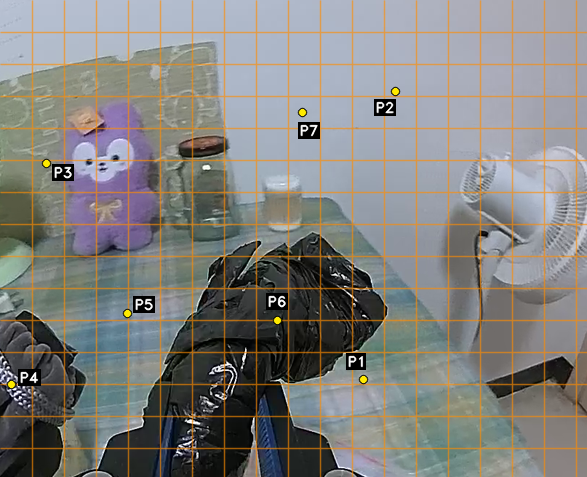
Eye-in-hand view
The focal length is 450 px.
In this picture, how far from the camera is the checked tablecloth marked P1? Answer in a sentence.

I'd say 38.4 centimeters.

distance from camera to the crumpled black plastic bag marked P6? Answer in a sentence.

I'd say 11.3 centimeters.

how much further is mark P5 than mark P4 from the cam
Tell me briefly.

Just about 37.8 centimeters.

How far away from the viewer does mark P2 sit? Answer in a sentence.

The camera is 75.0 centimeters from mark P2.

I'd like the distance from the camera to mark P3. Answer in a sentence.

Its depth is about 63.8 centimeters.

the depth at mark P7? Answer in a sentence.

Mark P7 sits about 72.4 centimeters away.

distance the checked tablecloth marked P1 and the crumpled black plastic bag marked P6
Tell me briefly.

Best guess: 29.8 centimeters.

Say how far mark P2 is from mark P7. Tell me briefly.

Straight line: 17.7 centimeters.

